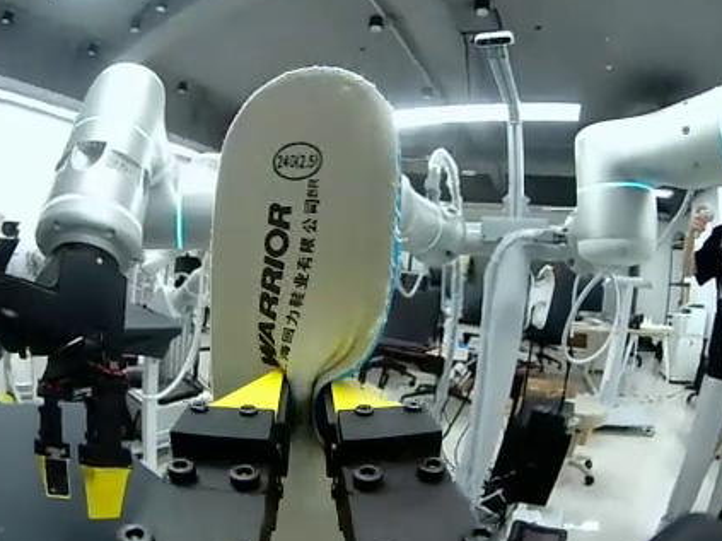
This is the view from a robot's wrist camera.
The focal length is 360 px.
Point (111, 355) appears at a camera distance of 0.2 meters.
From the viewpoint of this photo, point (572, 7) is 2.0 meters away.
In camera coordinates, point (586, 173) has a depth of 0.4 meters.
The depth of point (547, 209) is 4.4 meters.
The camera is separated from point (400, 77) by 3.6 meters.
